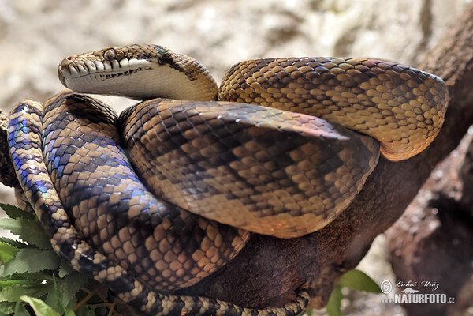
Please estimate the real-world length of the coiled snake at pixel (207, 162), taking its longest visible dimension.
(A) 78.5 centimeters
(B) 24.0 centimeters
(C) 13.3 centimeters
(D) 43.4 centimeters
B
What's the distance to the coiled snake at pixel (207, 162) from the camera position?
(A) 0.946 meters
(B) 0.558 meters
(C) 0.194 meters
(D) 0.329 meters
D
